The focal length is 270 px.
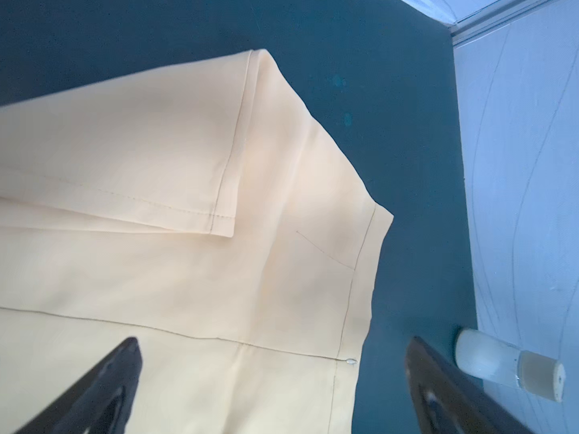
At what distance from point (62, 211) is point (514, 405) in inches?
27.19

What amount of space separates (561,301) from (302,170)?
0.46m

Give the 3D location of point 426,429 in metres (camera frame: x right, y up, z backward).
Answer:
(0.043, -0.062, -0.091)

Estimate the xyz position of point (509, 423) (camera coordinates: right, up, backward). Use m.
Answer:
(0.049, -0.043, -0.067)

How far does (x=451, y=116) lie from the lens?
1.562ft

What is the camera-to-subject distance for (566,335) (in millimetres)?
442

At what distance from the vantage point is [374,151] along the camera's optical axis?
346 mm

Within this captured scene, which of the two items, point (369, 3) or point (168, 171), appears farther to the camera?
point (369, 3)

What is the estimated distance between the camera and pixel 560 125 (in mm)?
418

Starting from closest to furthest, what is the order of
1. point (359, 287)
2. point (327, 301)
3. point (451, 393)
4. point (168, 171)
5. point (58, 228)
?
point (451, 393)
point (58, 228)
point (168, 171)
point (327, 301)
point (359, 287)

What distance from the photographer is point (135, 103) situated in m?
0.18

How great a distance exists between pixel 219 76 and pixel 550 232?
0.52m

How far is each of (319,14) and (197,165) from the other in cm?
22.1

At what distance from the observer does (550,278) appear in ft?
1.47

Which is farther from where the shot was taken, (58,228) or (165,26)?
(165,26)

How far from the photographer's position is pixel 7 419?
0.14 metres

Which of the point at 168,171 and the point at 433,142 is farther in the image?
the point at 433,142

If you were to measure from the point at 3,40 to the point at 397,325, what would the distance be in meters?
0.44

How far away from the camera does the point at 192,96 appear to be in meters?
0.21

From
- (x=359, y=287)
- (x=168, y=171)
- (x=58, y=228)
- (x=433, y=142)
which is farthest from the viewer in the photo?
(x=433, y=142)

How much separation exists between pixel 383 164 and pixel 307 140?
0.13 meters

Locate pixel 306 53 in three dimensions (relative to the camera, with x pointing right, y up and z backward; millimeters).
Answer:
(17, 164, -282)

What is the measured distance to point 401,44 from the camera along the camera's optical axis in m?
0.39
